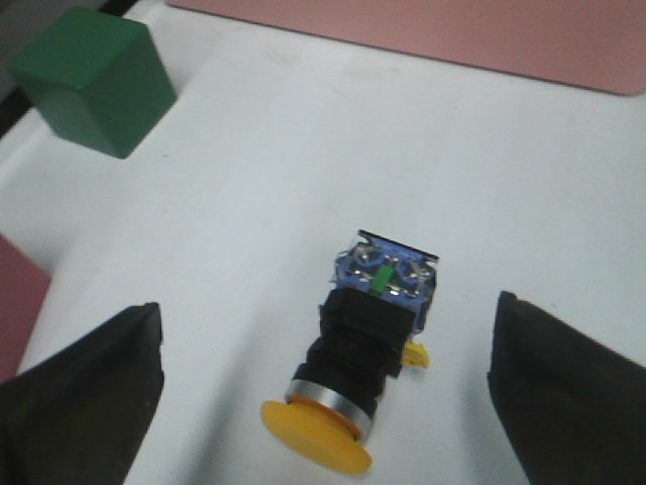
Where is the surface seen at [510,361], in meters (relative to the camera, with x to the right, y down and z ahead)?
(0.035, 0.026, 0.094)

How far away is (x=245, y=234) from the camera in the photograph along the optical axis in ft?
0.76

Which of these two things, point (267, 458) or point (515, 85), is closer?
point (267, 458)

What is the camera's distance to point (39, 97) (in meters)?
0.25

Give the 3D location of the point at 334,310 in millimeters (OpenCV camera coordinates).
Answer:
(4, 32, 176)

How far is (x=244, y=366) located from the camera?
0.644ft

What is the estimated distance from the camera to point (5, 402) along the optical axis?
0.07m

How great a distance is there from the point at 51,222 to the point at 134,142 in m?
0.06

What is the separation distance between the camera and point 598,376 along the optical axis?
0.07 metres

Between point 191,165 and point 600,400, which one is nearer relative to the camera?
point 600,400

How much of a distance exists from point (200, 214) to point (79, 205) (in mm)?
64

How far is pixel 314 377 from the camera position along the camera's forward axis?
0.16m

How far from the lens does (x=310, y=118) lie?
27.0cm

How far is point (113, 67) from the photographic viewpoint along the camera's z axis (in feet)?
0.76

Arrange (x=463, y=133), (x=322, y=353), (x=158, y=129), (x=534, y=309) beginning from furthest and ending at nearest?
1. (x=158, y=129)
2. (x=463, y=133)
3. (x=322, y=353)
4. (x=534, y=309)

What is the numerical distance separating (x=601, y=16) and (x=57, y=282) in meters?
0.27

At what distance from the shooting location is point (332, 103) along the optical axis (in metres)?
0.27

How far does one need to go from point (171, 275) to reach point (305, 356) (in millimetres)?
73

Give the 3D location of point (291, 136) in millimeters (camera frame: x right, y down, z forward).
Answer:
(-17, -44, 263)

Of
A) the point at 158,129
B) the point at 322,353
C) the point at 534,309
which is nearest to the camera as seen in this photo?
the point at 534,309

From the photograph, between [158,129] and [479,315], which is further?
[158,129]

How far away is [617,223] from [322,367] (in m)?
0.15

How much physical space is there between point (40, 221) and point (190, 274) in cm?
8.6
